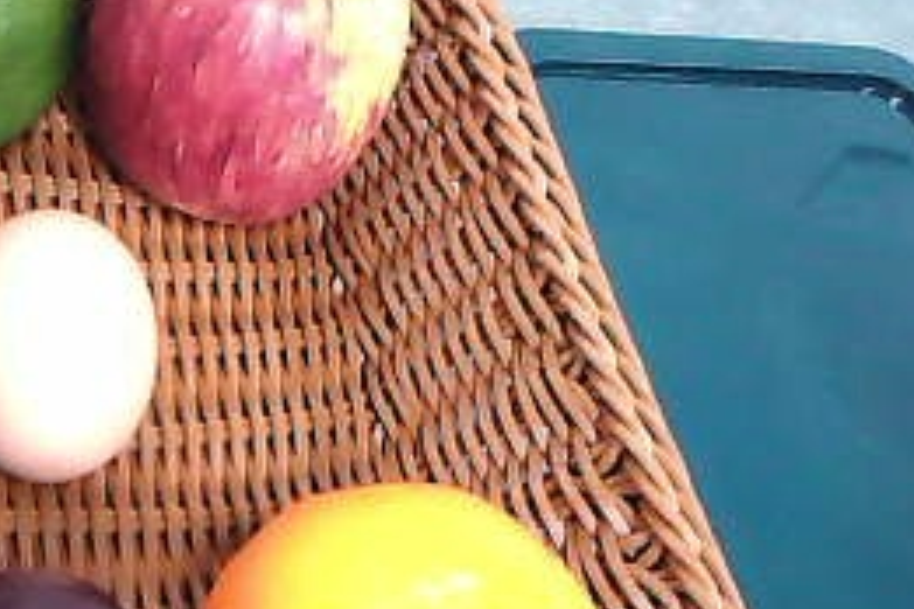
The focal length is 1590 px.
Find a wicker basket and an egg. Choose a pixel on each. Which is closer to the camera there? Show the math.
Wicker basket: pixel (421, 327), depth ≈ 36.4 cm
Egg: pixel (47, 309), depth ≈ 31.0 cm
Comparison: 31.0 < 36.4
Closer to the camera: egg
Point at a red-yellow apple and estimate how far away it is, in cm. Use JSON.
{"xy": [250, 19], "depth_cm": 32.9}
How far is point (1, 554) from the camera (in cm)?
32.5
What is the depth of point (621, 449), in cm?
32.0
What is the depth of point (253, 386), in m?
0.365
